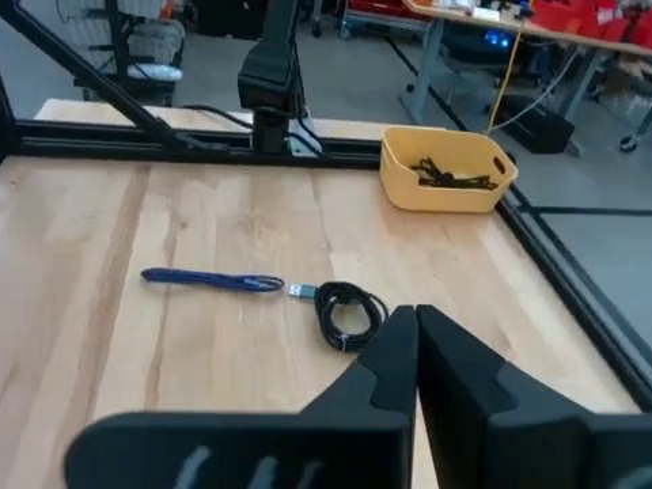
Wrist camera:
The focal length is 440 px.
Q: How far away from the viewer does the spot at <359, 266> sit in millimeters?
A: 555 millimetres
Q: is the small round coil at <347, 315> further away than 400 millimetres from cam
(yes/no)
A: yes
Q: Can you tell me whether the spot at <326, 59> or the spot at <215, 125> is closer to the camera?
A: the spot at <215, 125>
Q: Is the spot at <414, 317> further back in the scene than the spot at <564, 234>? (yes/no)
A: no
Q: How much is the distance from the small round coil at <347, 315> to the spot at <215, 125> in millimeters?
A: 447 millimetres
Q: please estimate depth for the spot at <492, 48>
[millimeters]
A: 3055 millimetres
